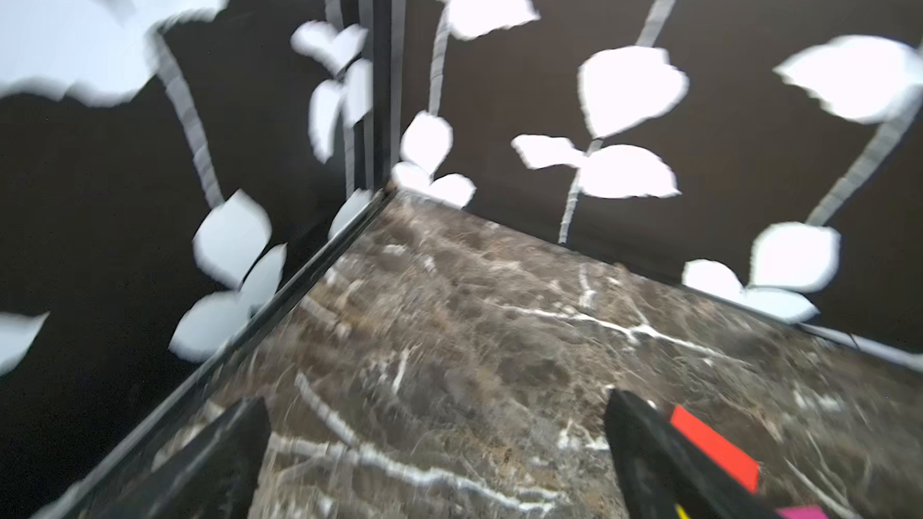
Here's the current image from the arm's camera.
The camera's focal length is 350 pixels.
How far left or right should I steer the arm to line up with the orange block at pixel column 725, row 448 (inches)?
right 9.5
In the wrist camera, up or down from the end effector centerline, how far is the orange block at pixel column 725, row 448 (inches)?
down 8.0
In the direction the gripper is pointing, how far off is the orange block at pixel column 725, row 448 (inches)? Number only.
4.3
